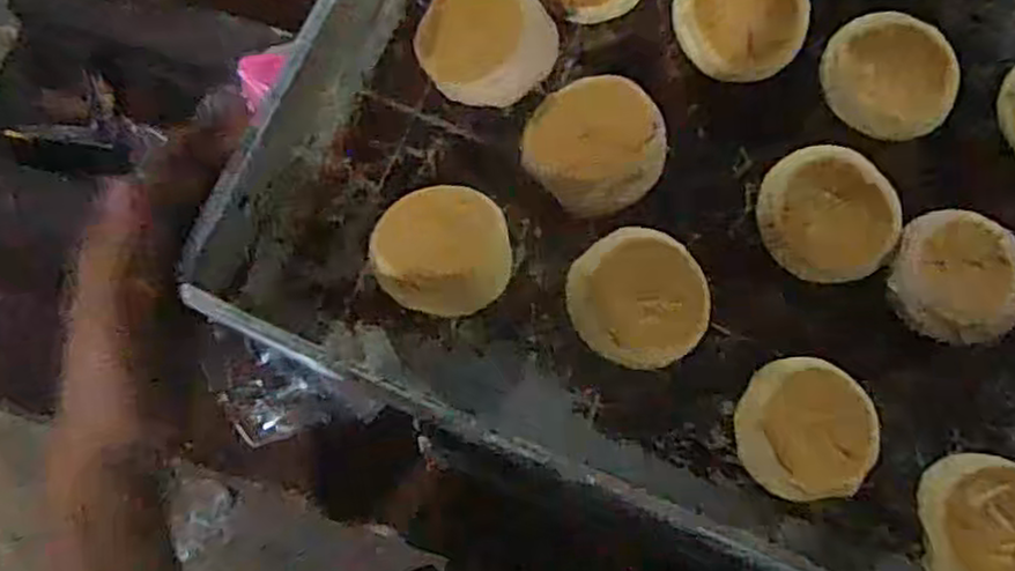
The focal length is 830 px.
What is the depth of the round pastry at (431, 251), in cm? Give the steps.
Edges: (367, 252), (513, 253)
Physical span ≈ 7.9 cm
Span in pixels = √((513 − 367)² + (253 − 252)²) = 146 px
Depth = focal length × physical span ÷ span in pixels = 830 × 7.9 ÷ 146 = 44.9 cm
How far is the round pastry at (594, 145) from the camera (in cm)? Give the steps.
Edges: (520, 145), (668, 146)
Physical span ≈ 8.4 cm
Span in pixels = √((668 − 520)² + (146 − 145)²) = 148 px
Depth = focal length × physical span ÷ span in pixels = 830 × 8.4 ÷ 148 = 47.1 cm
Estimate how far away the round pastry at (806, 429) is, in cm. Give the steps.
Edges: (733, 429), (880, 429)
Physical span ≈ 7.9 cm
Span in pixels = 880 − 733 = 147 px
Depth = focal length × physical span ÷ span in pixels = 830 × 7.9 ÷ 147 = 44.6 cm
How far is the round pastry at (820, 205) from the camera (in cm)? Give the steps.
Edges: (755, 214), (902, 214)
Physical span ≈ 8.4 cm
Span in pixels = 902 − 755 = 147 px
Depth = focal length × physical span ÷ span in pixels = 830 × 8.4 ÷ 147 = 47.4 cm
